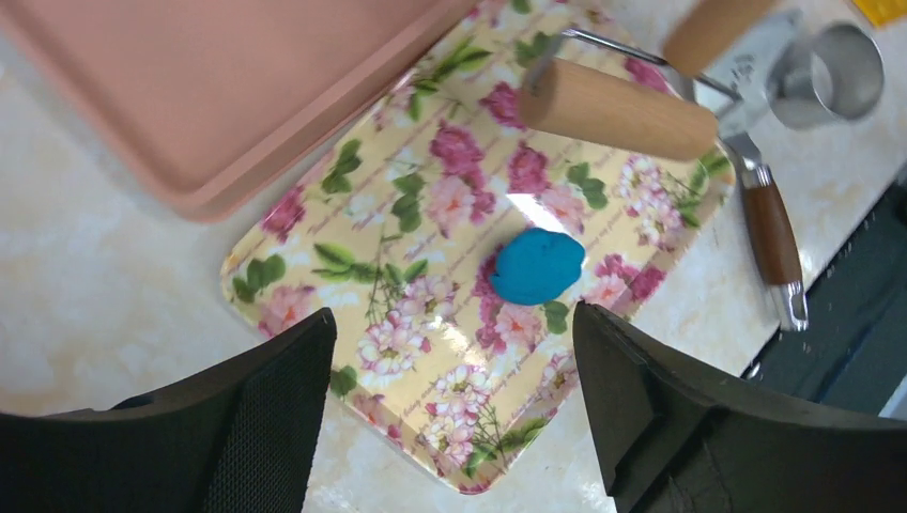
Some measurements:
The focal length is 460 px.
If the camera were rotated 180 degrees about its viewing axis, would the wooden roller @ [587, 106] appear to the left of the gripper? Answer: yes
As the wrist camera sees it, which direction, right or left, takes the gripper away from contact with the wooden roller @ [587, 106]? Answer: left
